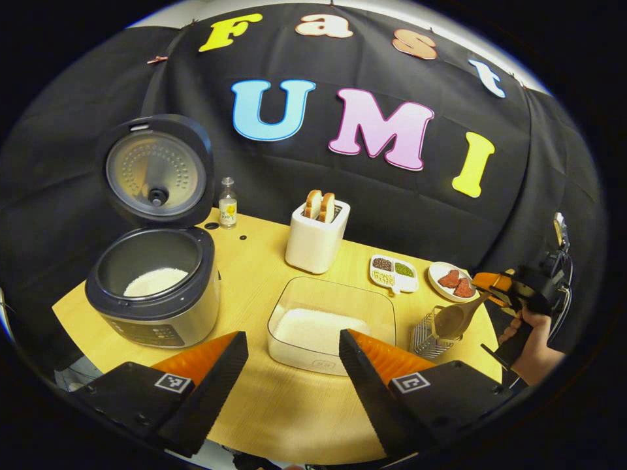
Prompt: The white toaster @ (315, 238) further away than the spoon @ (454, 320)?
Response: yes

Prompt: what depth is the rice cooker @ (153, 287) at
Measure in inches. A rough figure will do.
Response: 12 in

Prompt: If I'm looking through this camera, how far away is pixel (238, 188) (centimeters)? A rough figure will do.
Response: 80 cm

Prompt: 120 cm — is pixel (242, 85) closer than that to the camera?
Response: yes

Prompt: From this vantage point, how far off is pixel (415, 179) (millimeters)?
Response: 685 mm

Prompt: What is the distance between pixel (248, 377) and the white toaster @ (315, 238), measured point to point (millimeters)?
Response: 368 mm

